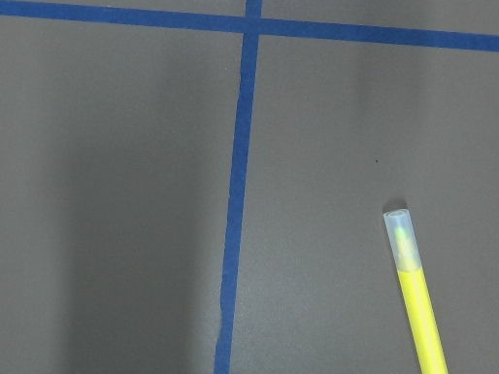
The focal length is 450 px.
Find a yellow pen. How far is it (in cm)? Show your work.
Pixel: (425, 335)
Opposite edges: (403, 296), (427, 290)
Span in pixels = sqrt((427 - 403)^2 + (296 - 290)^2) = 25 px
Physical span: about 1.6 cm
Depth = focal length * physical span / span in pixels = 450 * 1.6 / 25 = 28.8 cm
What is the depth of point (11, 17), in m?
0.293
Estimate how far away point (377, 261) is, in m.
0.290
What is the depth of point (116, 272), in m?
0.298
